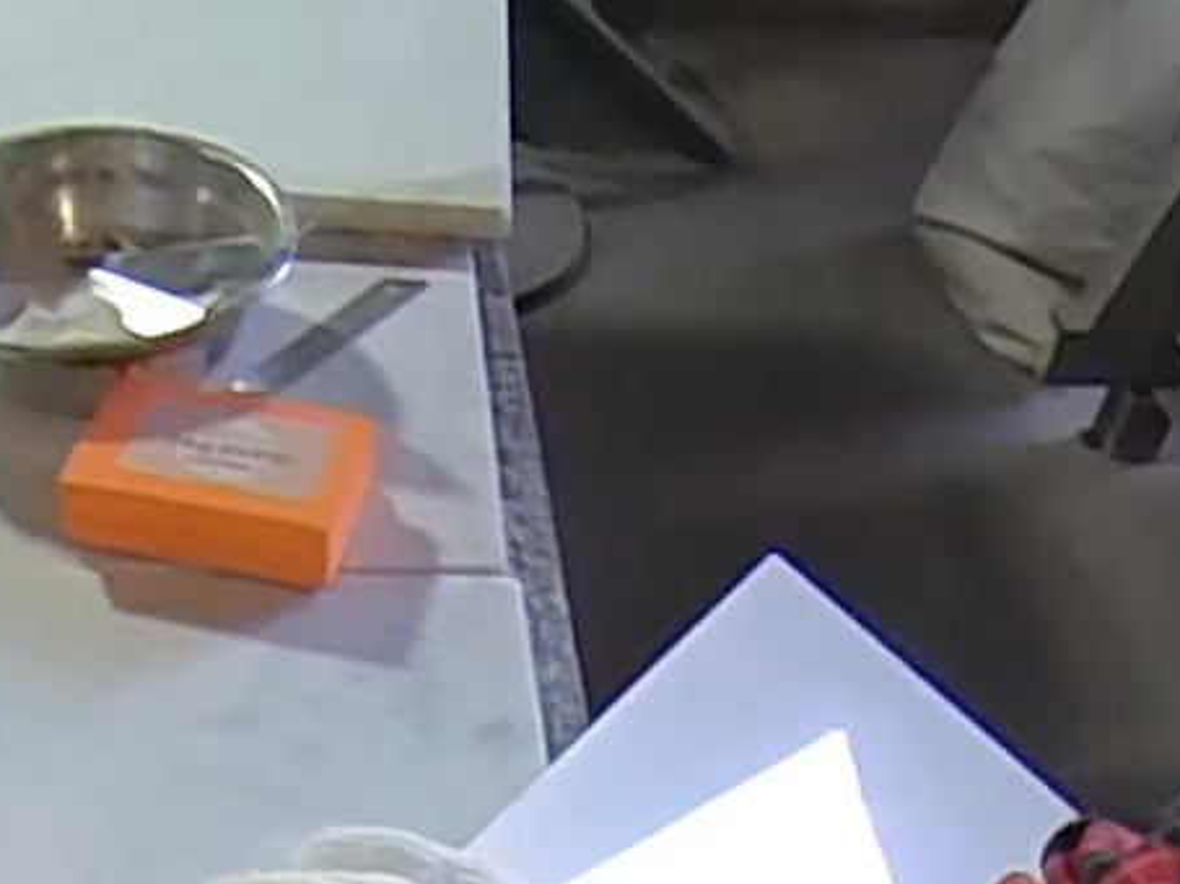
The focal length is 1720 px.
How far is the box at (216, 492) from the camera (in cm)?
58.9
